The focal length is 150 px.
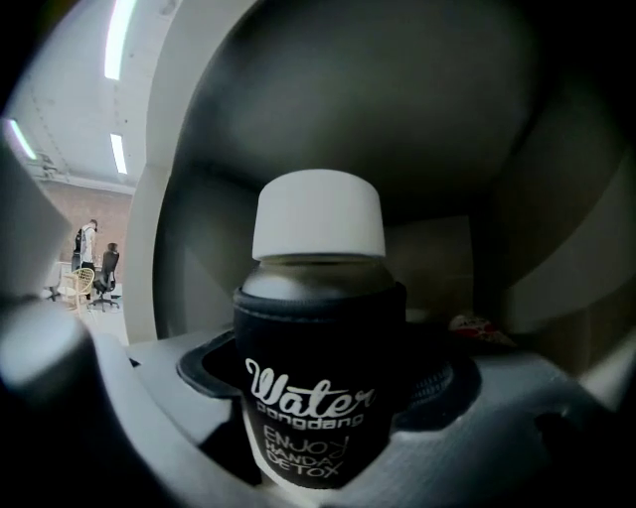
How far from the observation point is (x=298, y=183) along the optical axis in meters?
0.084

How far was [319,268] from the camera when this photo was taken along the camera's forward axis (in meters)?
0.081

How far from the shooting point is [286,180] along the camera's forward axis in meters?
0.087
